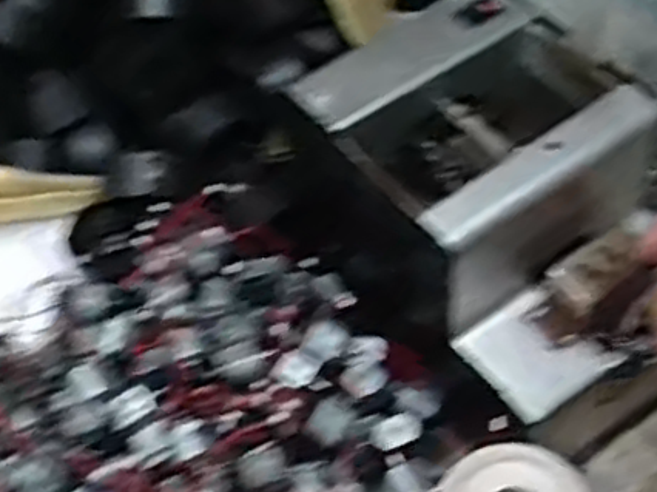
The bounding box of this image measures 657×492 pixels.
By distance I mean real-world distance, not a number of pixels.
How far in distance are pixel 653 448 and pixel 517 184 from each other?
0.572 ft

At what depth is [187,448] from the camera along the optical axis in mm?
454

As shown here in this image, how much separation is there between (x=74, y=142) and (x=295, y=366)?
0.185 metres

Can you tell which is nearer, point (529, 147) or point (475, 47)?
point (529, 147)

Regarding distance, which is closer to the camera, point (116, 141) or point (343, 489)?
point (343, 489)

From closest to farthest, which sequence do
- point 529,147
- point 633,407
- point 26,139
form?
point 529,147
point 633,407
point 26,139

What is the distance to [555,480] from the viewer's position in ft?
1.412

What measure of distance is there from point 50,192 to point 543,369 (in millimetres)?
283

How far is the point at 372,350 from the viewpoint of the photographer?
1.653 feet

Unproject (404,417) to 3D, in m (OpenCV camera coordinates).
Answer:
(0.035, 0.079, 0.474)

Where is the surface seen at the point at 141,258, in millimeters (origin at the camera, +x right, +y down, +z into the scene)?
(-96, 6, 533)

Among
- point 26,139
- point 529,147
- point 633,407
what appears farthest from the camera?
point 26,139

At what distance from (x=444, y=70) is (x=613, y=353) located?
0.151 metres

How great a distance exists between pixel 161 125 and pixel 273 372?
182 mm

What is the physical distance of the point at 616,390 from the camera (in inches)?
18.39

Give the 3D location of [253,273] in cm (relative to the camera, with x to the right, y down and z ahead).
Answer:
(-3.7, 1.4, 51.2)

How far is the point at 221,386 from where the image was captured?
0.486 meters

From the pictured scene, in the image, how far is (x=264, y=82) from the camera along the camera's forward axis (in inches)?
22.71

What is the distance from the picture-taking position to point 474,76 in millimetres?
488

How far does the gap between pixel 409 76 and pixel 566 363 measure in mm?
149

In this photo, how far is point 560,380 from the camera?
448 mm

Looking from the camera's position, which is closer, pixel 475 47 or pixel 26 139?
pixel 475 47

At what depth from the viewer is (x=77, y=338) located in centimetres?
49.6
